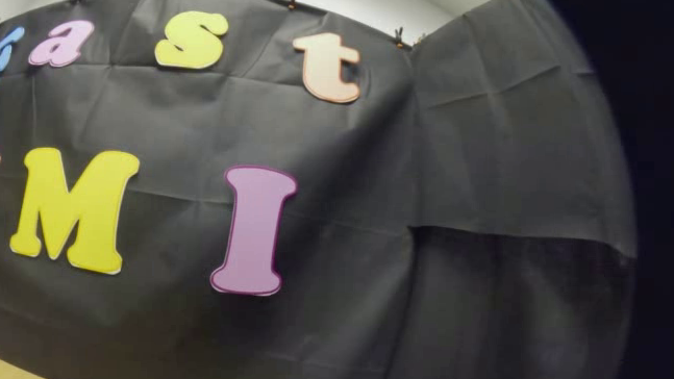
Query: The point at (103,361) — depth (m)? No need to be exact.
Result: 0.55 m
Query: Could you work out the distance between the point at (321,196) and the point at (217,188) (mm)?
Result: 243 mm
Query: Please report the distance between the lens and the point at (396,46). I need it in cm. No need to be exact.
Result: 106 cm
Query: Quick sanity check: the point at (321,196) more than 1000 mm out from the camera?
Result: Nope
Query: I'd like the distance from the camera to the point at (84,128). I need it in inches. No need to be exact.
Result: 26 in
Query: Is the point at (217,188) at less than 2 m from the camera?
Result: Yep
